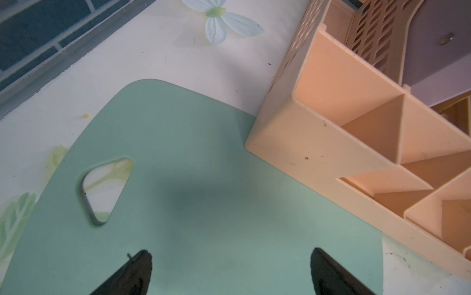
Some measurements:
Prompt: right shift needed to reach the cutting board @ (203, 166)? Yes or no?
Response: no

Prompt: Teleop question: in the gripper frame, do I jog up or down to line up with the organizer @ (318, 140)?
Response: up

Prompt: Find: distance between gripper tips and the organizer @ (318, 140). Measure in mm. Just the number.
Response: 85

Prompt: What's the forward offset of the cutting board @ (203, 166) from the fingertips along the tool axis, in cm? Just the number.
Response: 8.4

